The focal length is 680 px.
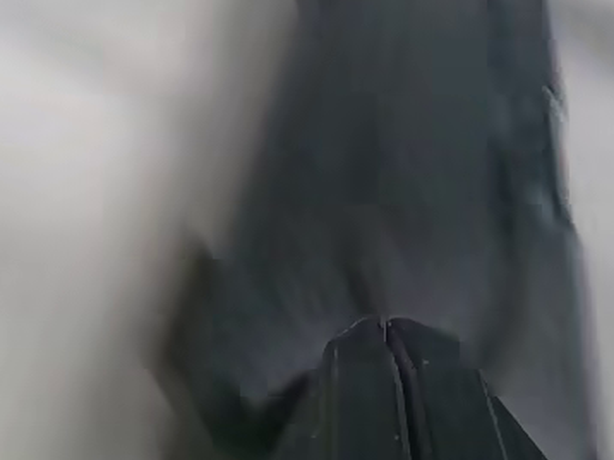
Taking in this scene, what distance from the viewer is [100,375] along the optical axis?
12.1 centimetres

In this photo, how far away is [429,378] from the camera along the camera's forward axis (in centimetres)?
7.1

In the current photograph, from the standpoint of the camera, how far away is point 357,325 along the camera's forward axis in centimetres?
8.3

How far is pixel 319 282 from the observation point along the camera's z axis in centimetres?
12.0

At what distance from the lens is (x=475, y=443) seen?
63mm

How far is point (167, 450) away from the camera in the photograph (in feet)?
0.383

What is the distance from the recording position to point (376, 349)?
0.077 metres

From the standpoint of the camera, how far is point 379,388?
0.070 meters
